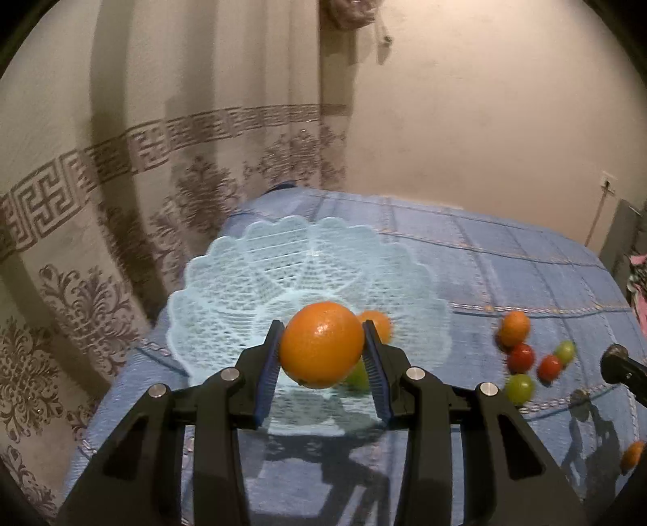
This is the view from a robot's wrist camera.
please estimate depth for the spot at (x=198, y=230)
39.3 cm.
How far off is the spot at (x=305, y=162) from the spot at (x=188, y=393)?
67.1 cm.
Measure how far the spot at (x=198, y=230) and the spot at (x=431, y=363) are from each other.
39.8 cm.
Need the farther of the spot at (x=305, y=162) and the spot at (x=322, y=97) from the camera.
The spot at (x=322, y=97).
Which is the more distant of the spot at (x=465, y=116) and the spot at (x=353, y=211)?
The spot at (x=465, y=116).
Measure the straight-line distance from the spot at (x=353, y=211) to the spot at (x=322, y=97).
73.5 cm.
